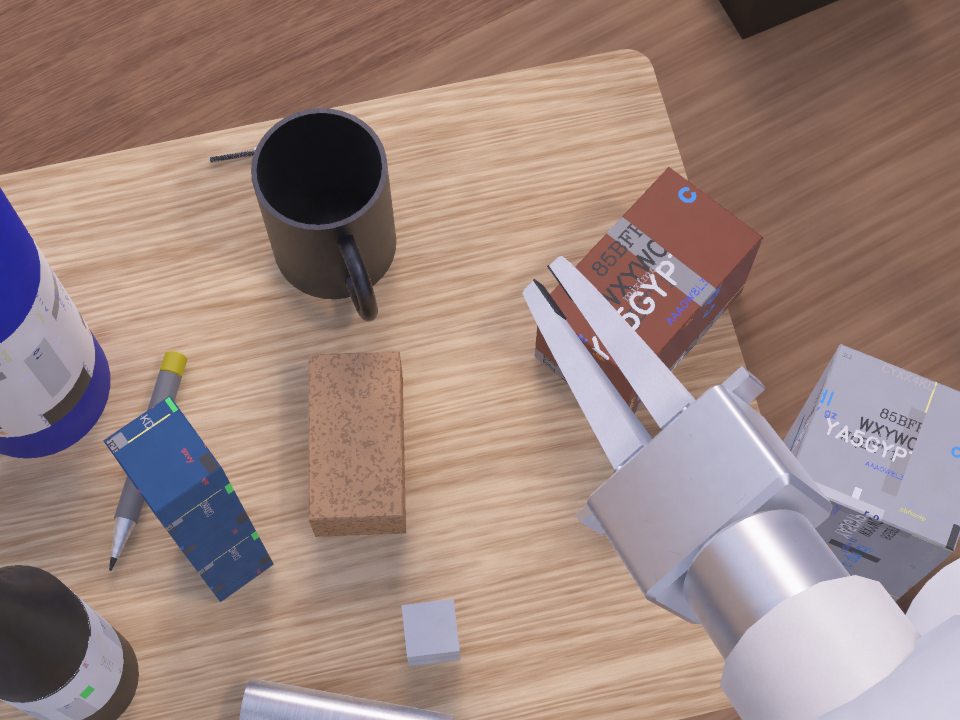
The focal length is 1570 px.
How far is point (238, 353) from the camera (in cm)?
92.2
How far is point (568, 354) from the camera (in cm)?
65.3
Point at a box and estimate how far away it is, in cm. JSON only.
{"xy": [662, 275], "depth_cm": 85.3}
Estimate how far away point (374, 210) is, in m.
0.857
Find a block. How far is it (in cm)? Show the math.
Position in the image: (431, 632)
Edge pixels: (427, 602), (434, 662)
Span in the image = sqrt((434 - 427)^2 + (662 - 602)^2) = 60 px
Actual span: about 3.2 cm
Depth = focal length * actual span / span in the image = 1570 * 3.2 / 60 = 83.7 cm
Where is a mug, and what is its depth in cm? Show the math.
Position in the image: (327, 188)
Edge pixels: (265, 224), (392, 208)
Span in the image = sqrt((392 - 265)^2 + (224 - 208)^2) = 128 px
Actual span: about 7.1 cm
Depth = focal length * actual span / span in the image = 1570 * 7.1 / 128 = 87.1 cm
